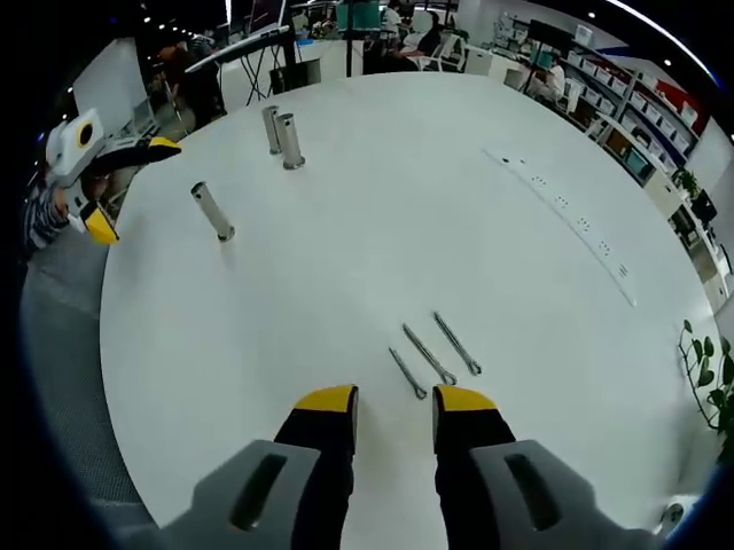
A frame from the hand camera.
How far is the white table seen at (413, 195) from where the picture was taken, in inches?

8.8 inches

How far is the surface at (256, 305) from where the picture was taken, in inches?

6.4 inches

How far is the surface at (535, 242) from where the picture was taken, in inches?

8.0 inches

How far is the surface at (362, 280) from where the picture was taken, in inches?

7.0 inches

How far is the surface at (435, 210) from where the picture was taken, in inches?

8.5 inches

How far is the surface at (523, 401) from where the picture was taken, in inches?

5.3 inches

